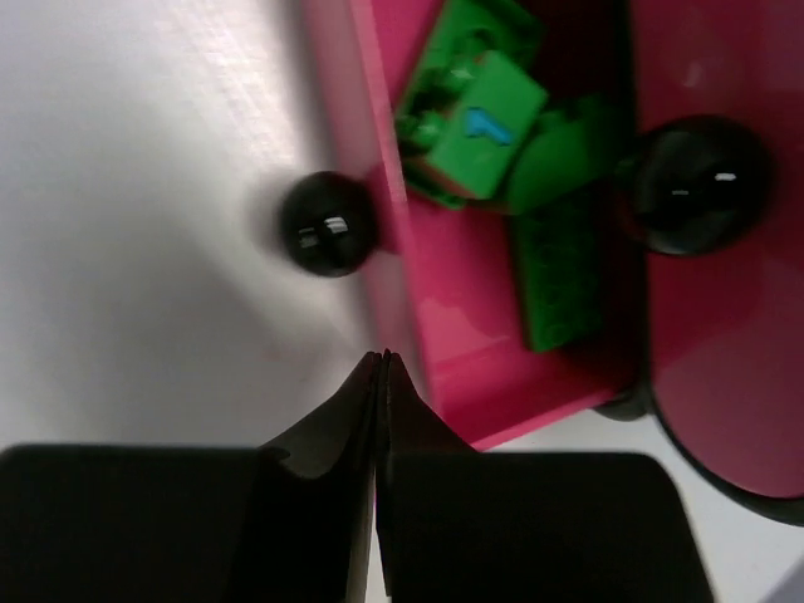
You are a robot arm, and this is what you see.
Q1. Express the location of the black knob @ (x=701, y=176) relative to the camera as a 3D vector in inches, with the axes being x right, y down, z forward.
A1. (2.3, -1.0, 3.8)

